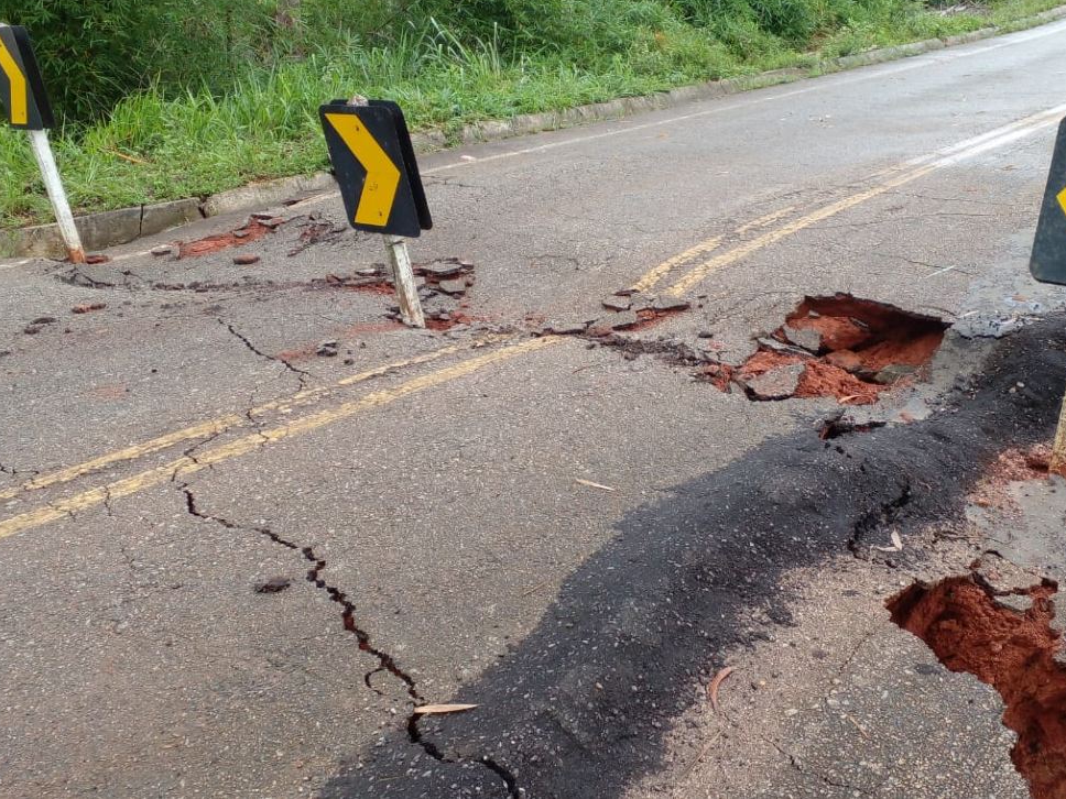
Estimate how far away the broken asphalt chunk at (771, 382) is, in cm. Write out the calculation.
Opposite edges: (744, 387), (801, 378)
Real size ~ 26.9 cm
Apparent size = sqrt((801 - 744)**2 + (387 - 378)**2) = 58 px
Focal length ~ 980 px
Distance from the camera = focal length * real size / apparent size = 980 * 26.9 / 58 = 454.5 cm
